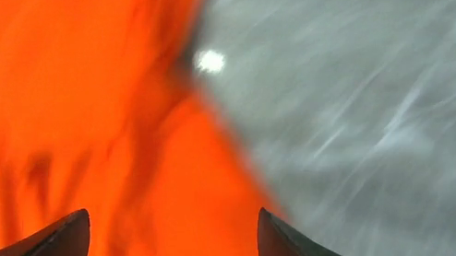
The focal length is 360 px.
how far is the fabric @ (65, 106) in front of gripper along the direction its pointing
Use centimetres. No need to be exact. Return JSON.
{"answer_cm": 10}
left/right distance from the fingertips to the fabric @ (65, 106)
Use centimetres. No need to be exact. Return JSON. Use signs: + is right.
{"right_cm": -7}
